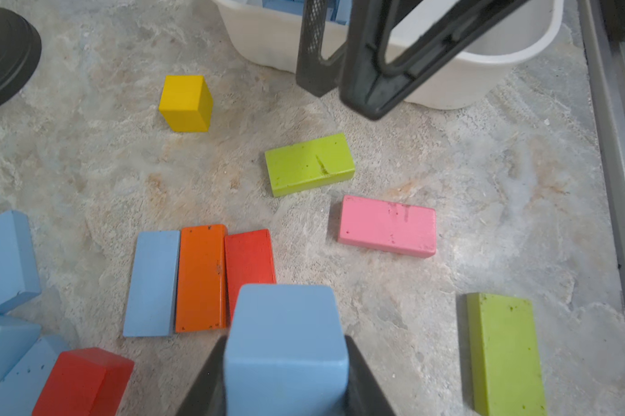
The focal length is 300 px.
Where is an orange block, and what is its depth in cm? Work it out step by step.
Position in the image: (203, 311)
Edges: (178, 278), (225, 278)
Size in pixels = 225 − 178 = 47 px
Real size ≈ 2.9 cm
Distance = focal length × real size / size in pixels = 300 × 2.9 / 47 = 18.5 cm
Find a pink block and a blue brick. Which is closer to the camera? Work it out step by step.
Pink block: pixel (384, 226), depth ≈ 19.2 cm
Blue brick: pixel (285, 358), depth ≈ 7.1 cm
Depths: 7.1 < 19.2
Closer: blue brick
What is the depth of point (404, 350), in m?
0.180
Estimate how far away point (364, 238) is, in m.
0.190
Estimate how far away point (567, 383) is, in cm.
17.0
